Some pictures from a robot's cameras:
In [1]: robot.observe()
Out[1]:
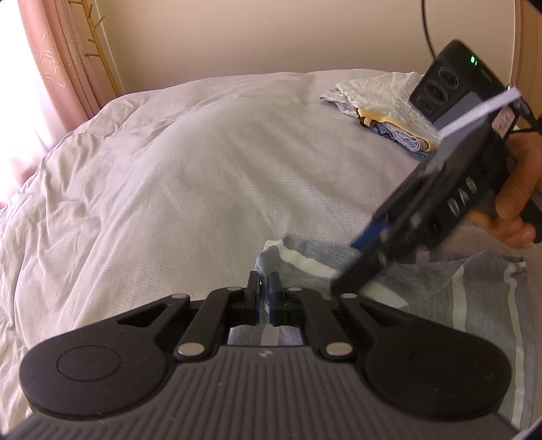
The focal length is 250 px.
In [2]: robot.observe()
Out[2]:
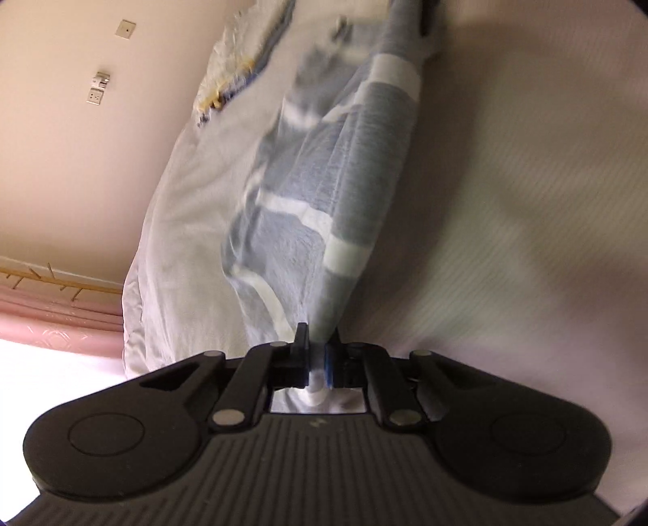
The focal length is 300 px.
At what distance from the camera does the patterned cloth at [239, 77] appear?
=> That's 36.9cm.
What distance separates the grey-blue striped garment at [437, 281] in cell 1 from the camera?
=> It's roughly 16.8cm from the lens.
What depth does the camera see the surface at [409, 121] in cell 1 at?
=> About 33.7cm.
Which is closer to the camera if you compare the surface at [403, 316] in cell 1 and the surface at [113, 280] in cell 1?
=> The surface at [403, 316] in cell 1 is in front.
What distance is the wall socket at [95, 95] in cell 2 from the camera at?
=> The wall socket at [95, 95] in cell 2 sits about 114.2cm away.
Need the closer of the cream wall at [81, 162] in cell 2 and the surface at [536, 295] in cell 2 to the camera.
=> Pretty sure it's the surface at [536, 295] in cell 2.
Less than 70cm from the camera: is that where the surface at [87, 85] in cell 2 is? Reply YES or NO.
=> NO.
